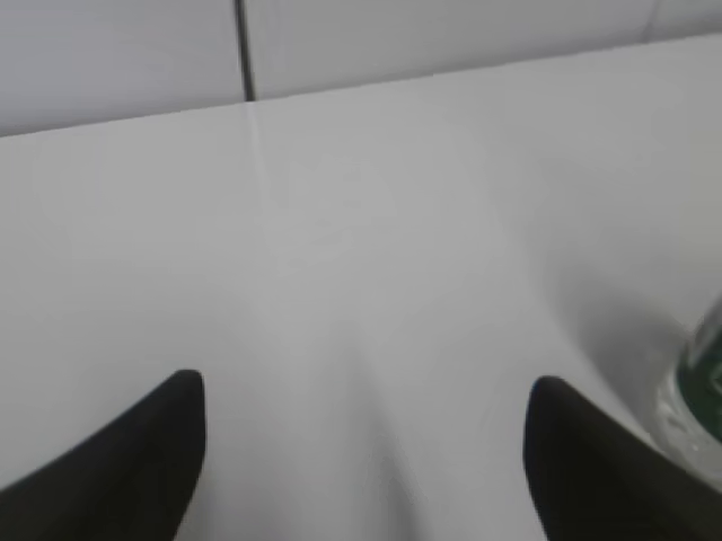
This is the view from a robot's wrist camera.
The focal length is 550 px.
1. How big is the sideways gap from the hand to the bottle near (697, 384), and which way?
0.122 metres right
2. How far to go forward till I'm level with the bottle near (697, 384)?
0.076 metres
